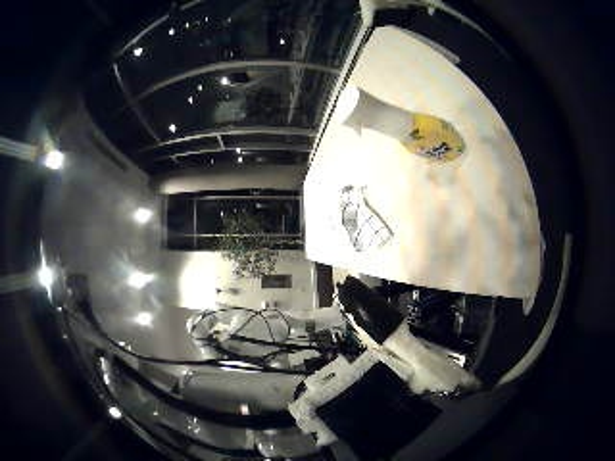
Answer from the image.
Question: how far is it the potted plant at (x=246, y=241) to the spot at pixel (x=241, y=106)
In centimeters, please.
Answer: Roughly 334.1cm

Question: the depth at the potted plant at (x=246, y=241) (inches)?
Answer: Roughly 103.1in

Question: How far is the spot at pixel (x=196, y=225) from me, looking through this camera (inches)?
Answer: Roughly 127.8in

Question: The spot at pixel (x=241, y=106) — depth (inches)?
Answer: Roughly 111.2in

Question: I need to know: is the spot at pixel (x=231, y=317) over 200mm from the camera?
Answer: Yep

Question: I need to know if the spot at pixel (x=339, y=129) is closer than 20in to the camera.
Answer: Nope

